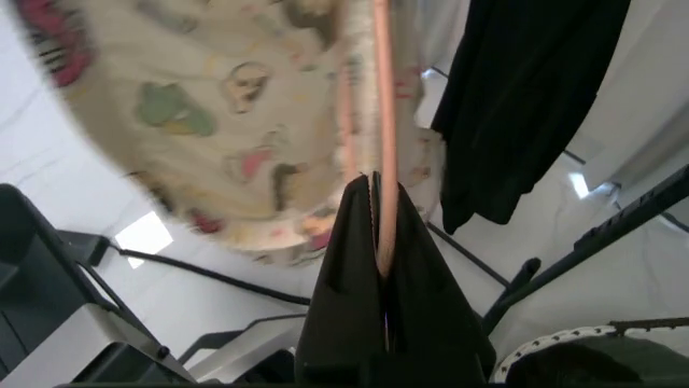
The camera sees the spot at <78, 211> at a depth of 125.9 cm.
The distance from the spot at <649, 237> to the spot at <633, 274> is 15.1 cm.
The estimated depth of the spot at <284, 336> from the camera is 77.6 cm.
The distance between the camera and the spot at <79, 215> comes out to 125.0 cm.
